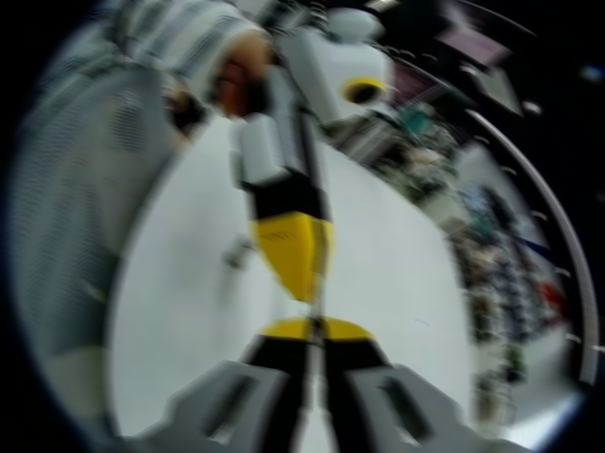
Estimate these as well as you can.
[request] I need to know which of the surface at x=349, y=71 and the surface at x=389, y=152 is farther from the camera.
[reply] surface at x=389, y=152
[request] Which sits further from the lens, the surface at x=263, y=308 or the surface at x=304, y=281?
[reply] surface at x=263, y=308
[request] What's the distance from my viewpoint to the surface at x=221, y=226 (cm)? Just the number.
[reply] 24.4
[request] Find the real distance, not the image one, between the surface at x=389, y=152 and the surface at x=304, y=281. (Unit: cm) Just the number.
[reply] 240.7
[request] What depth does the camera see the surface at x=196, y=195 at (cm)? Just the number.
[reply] 23.8
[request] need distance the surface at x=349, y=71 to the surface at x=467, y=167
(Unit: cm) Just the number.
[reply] 603.3
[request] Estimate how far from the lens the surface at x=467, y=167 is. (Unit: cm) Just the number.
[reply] 407.6
